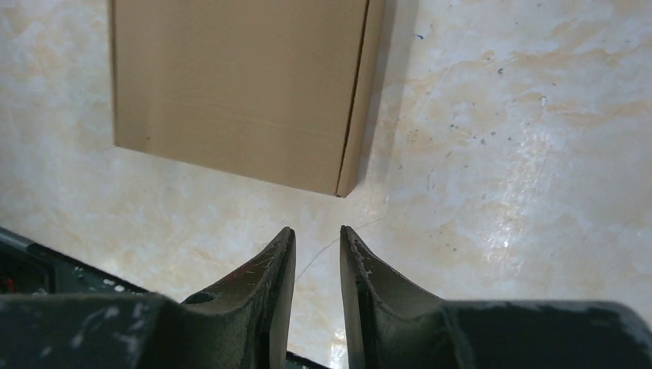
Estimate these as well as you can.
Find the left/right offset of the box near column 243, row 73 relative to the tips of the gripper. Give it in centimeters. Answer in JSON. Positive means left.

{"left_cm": 5.1}

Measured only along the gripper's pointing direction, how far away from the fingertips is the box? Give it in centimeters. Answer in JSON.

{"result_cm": 11.9}

